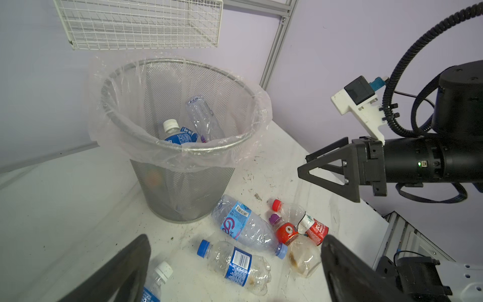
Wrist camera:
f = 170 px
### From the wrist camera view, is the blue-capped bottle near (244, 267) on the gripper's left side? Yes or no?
no

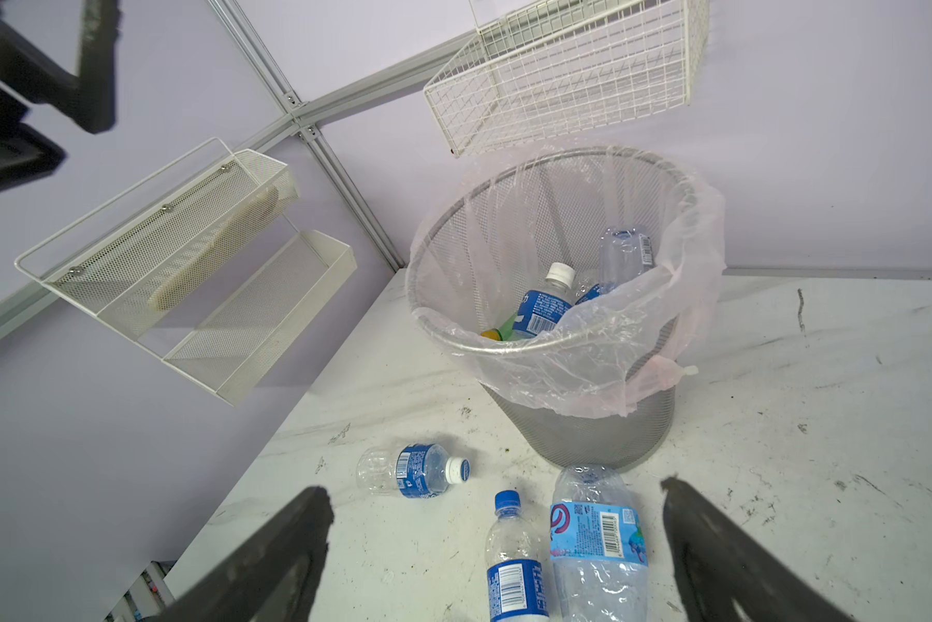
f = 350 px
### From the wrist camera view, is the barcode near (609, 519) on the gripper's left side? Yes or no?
no

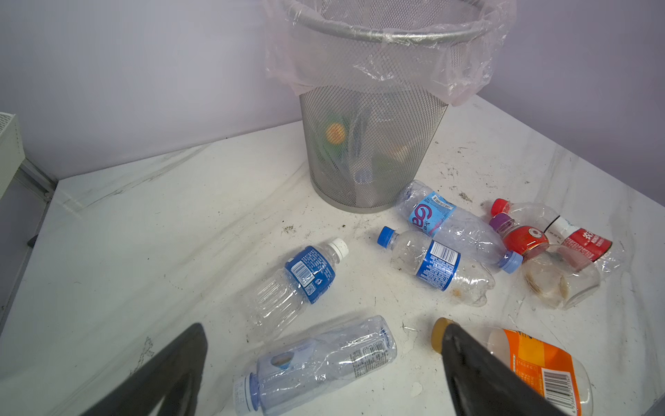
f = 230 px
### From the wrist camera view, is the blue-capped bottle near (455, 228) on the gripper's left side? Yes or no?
no

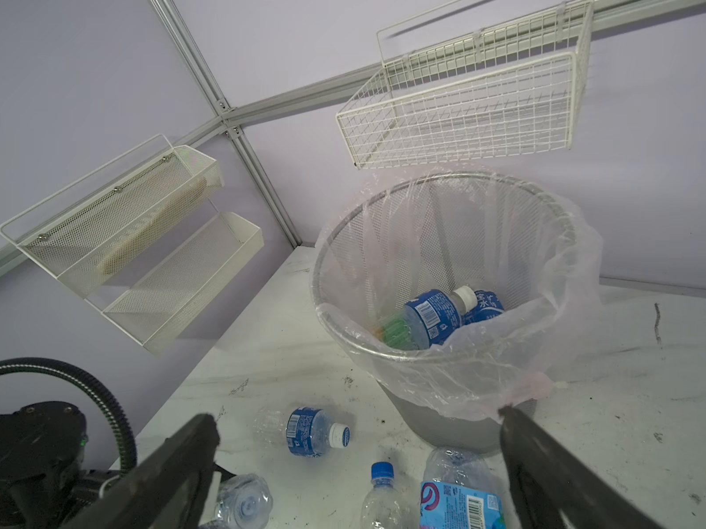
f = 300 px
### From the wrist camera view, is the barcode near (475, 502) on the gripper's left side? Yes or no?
no

